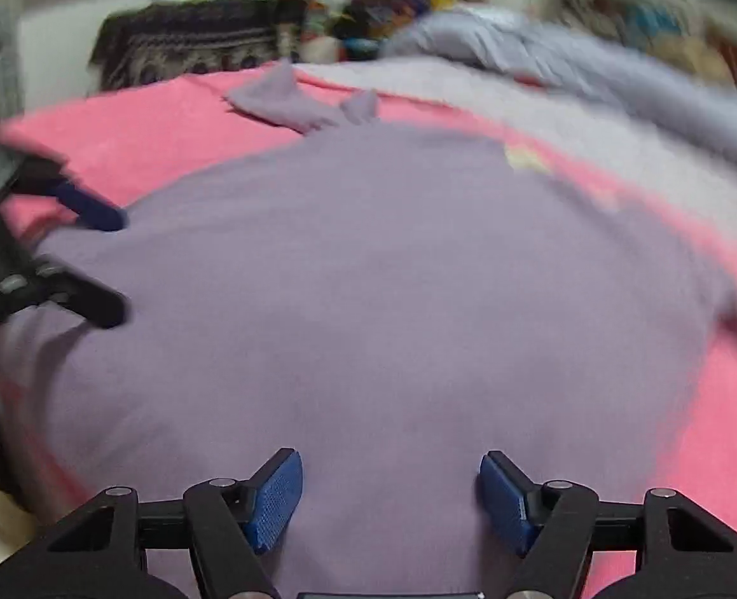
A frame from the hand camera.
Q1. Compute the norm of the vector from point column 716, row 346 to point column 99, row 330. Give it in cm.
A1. 35.2cm

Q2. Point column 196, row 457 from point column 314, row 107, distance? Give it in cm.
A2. 42.5cm

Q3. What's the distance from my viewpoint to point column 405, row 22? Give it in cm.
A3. 196.4cm

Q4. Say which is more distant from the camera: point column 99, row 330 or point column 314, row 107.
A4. point column 314, row 107

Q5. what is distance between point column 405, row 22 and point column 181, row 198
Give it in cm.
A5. 209.2cm

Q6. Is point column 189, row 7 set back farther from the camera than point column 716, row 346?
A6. yes

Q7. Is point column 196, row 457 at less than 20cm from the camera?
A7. yes

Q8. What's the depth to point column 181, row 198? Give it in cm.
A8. 30.0cm

